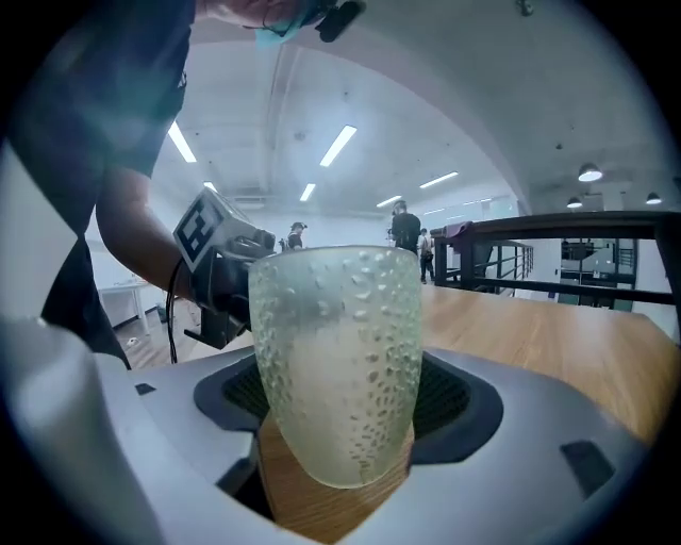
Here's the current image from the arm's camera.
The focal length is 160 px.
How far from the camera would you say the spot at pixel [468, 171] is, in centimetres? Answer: 345.2 centimetres.
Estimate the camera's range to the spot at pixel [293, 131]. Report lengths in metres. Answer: Its depth is about 2.659 metres.
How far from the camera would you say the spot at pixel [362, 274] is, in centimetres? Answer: 5.1 centimetres, roughly.
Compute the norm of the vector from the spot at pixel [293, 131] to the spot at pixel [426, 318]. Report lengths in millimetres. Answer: roughly 3944 millimetres
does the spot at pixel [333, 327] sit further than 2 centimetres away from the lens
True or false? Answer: true
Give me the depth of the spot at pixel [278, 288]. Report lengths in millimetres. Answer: Depth: 54 millimetres.
